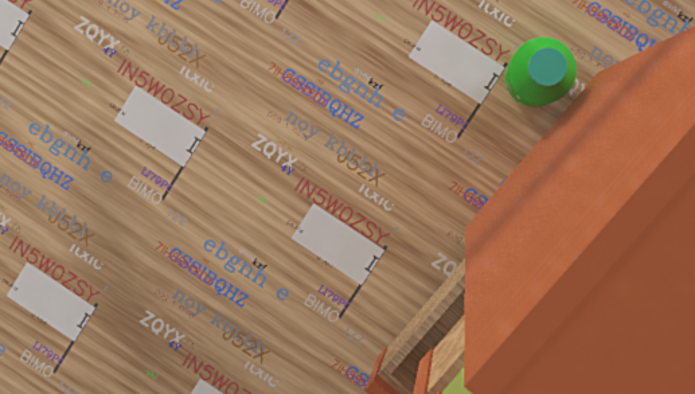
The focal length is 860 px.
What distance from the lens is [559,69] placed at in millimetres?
679

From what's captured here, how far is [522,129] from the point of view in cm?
81.8

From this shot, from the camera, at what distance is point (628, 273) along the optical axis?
294mm

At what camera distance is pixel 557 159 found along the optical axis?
570mm

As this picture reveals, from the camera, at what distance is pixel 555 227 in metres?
0.378

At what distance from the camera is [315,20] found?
0.839 meters

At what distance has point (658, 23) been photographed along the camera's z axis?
0.794m

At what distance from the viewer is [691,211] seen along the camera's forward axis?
289 millimetres

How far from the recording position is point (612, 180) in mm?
342
